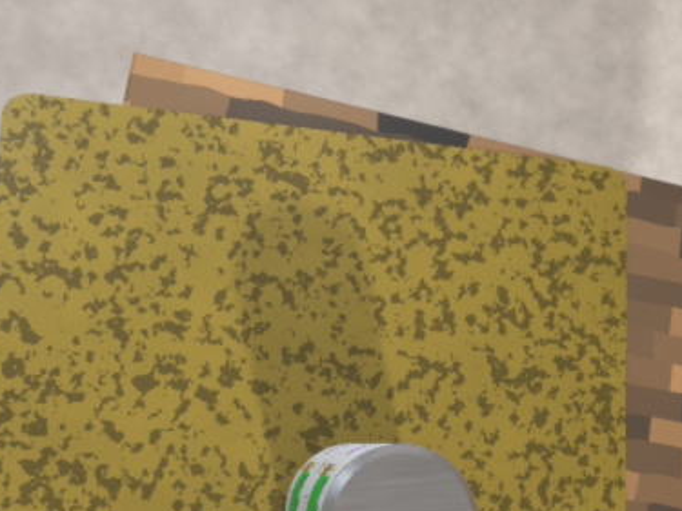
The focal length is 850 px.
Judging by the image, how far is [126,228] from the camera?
0.480 meters

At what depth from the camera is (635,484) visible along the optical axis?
0.512 meters

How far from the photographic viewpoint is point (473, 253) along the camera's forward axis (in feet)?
1.709

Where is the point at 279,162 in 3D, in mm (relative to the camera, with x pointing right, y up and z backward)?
(-36, 53, -507)

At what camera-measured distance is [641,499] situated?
0.511 metres

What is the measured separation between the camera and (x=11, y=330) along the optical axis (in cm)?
45.5

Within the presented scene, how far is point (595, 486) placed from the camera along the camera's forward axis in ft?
1.658

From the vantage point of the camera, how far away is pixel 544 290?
1.725ft

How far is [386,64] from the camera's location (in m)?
1.407

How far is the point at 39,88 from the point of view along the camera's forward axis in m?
1.279
